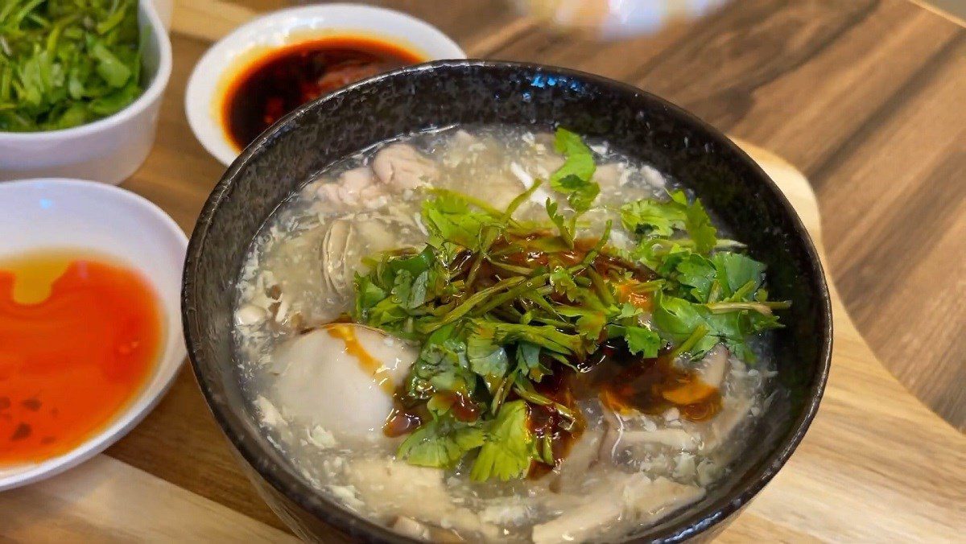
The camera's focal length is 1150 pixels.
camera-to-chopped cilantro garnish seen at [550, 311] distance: 24.1 centimetres.
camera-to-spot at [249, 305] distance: 26.6 centimetres.
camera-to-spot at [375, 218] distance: 29.1 centimetres.
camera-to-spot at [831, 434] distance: 29.3 centimetres.
